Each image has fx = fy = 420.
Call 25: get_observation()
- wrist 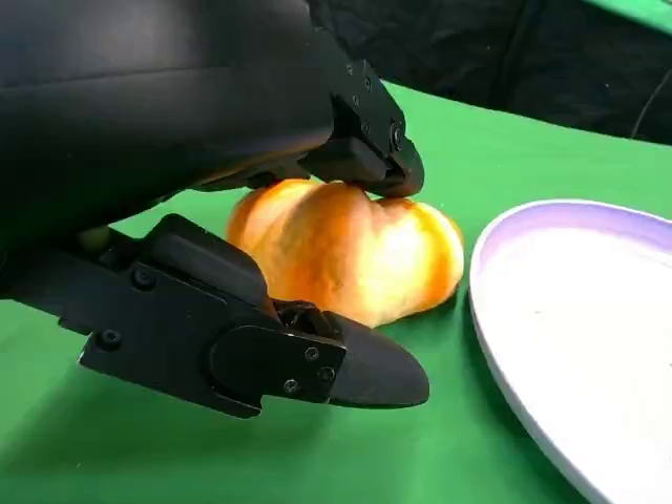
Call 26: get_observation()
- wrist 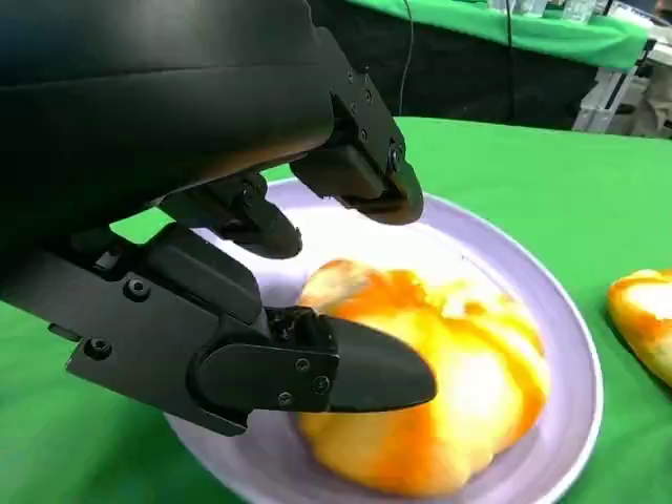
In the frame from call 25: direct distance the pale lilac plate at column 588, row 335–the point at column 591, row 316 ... 0.6 inches
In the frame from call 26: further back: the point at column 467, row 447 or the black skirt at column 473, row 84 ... The black skirt at column 473, row 84
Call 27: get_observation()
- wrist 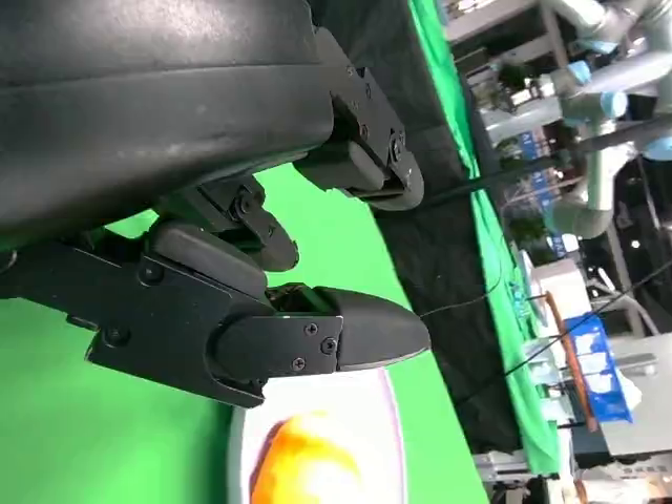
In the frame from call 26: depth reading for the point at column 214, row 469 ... 4.8 inches
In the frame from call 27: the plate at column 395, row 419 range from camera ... 13.6 inches
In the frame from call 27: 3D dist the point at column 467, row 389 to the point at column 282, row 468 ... 31.9 inches
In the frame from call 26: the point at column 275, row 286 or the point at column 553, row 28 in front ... The point at column 275, row 286
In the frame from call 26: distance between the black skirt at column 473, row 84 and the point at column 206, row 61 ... 32.0 inches
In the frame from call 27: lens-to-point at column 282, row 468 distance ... 7.9 inches
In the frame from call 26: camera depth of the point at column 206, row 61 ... 2.5 inches
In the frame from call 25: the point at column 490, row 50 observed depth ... 27.4 inches
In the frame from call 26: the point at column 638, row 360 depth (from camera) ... 8.2 inches
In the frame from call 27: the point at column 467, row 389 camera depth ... 36.3 inches
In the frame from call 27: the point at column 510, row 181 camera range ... 30.0 inches
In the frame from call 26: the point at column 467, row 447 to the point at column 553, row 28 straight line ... 32.3 inches
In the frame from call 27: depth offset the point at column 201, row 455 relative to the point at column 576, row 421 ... -30.2 inches
